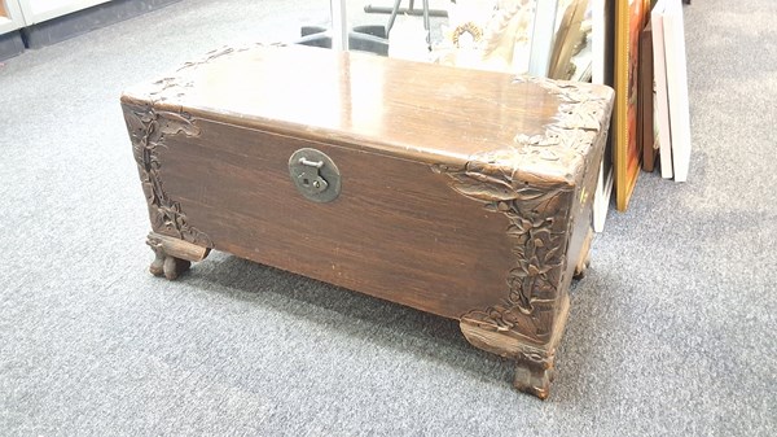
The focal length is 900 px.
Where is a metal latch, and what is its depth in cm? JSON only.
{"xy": [315, 175], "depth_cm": 161.5}
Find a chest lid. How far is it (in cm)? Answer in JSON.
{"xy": [394, 106], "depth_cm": 165.1}
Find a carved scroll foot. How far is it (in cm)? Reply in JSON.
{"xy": [522, 349], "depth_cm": 159.7}
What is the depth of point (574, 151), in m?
1.492
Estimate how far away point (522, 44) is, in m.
2.056
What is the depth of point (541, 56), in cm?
196.6
